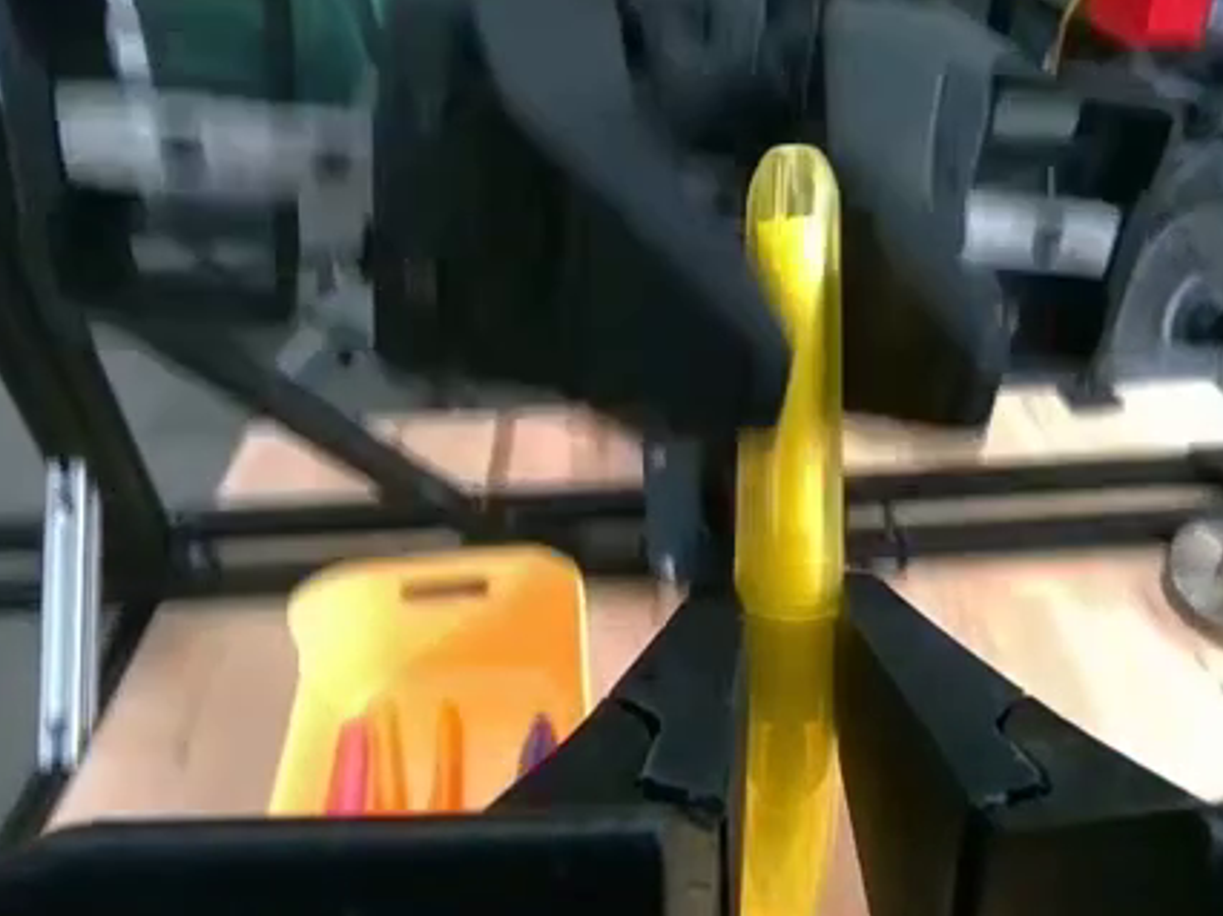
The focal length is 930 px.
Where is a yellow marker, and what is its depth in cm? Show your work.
Location: (782, 483)
Endpoints: (736, 555), (842, 555)
Apparent span = 842 - 736 = 106 px
True span ≈ 1.1 cm
Depth = focal length × true span / apparent span = 930 × 1.1 / 106 = 9.7 cm
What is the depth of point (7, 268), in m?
0.423
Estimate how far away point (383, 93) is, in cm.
12.2
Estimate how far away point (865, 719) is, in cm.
8.5
